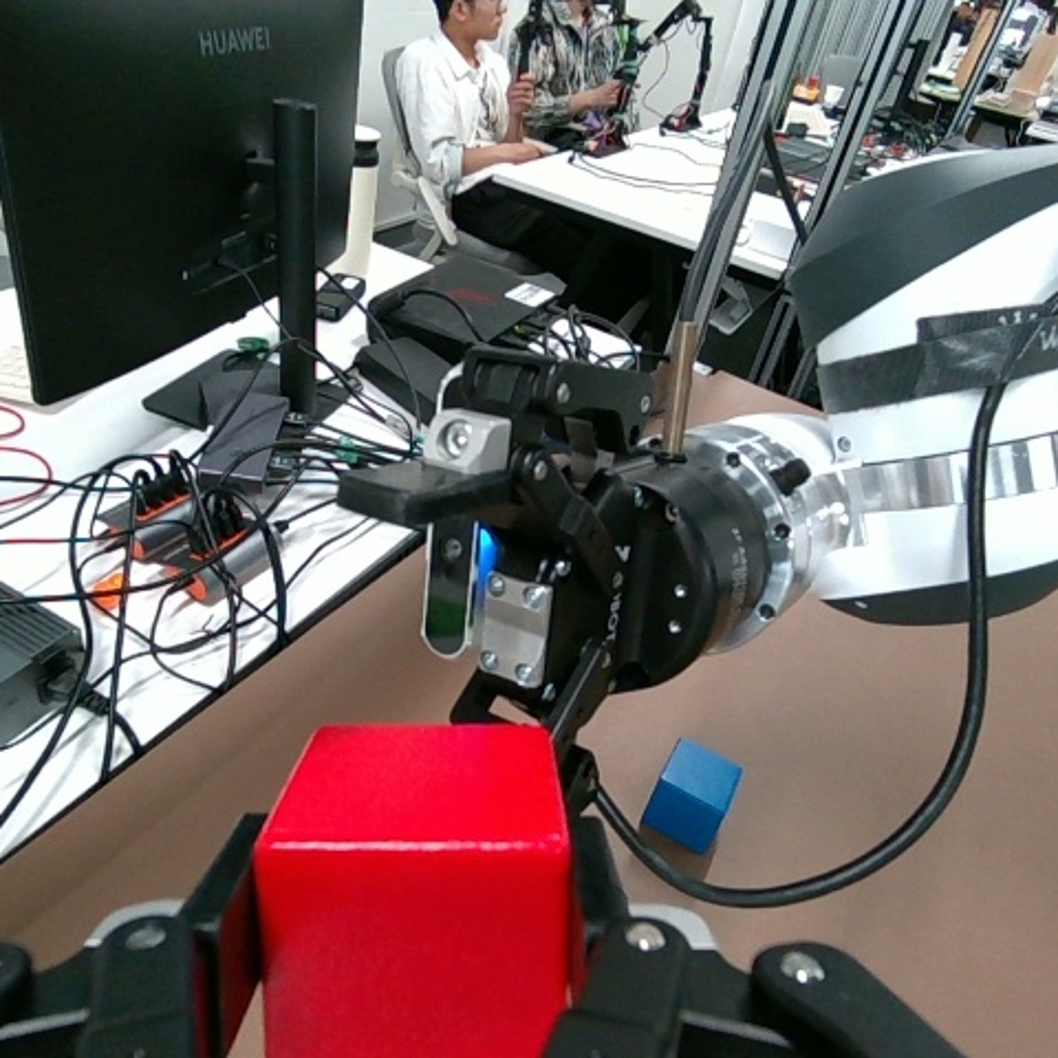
What's the span of the blue cube along its longest direction in centimeters? A rough figure will do.
Answer: 7 cm.
In terms of depth, which comes first from the camera: the blue cube or the red block?
Answer: The red block.
Do you know how wide the blue cube is in centimeters? A rough figure will do.
Answer: 5 cm.
how far the red block @ (411, 880) from the blue cube @ (693, 796)
Use centimeters. A rough figure will do.
Answer: 50 cm.
